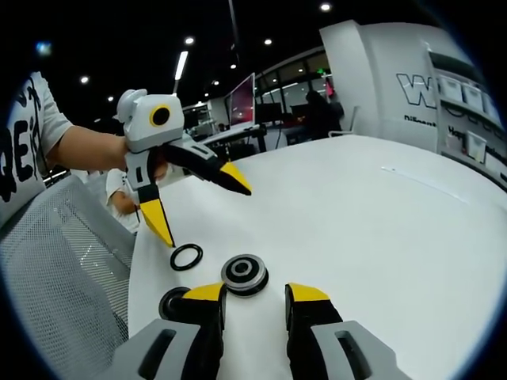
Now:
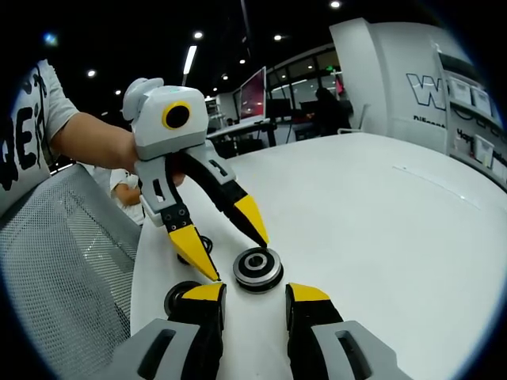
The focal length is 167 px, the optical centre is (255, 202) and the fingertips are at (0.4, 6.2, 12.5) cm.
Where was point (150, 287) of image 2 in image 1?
[147, 293]
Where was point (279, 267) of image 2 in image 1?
[263, 273]
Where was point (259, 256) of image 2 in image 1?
[245, 262]
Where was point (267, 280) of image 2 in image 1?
[253, 285]
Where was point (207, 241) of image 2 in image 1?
[198, 248]
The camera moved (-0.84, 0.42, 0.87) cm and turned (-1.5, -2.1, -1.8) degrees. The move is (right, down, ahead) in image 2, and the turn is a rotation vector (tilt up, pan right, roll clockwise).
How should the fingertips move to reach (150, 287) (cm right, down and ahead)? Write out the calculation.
Same point in image 1: (147, 293)
Lens distortion: too large to triangulate
Depth by eye ≈ 14.0 cm
Right of the camera ≈ -11.4 cm
Down from the camera ≈ 9.4 cm
From the fingertips = (right, down, depth) - fingertips = (-11.4, 9.4, 14.0) - (0.4, 6.2, 12.5) = (-11.8, 3.2, 1.5) cm
Between the fingers? no
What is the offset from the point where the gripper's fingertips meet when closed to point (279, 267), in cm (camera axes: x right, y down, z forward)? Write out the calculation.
Same point in image 1: (263, 273)
Lens distortion: small
Corrected for the turn = (263, 273) rotated by (1.5, 2.1, 1.8) degrees = (267, 268)
Parallax in x = 267 - 279 = -12 px
Pixels from centre = 267 - 255 = 12 px
Depth = (focal length · move right - pixels from centre · move ahead) / parallax = (167 · (-0.84) - 12 · 0.87) / (-12) = (-140.28 - 10.44) / (-12) = -150.72 / (-12) = 12.6 cm
Right of the camera ≈ 1.9 cm
Down from the camera ≈ 5.2 cm
From the fingertips = (right, down, depth) - fingertips = (1.9, 5.2, 12.6) - (0.4, 6.2, 12.5) = (1.5, -1.0, 0.1) cm
Between the fingers? yes
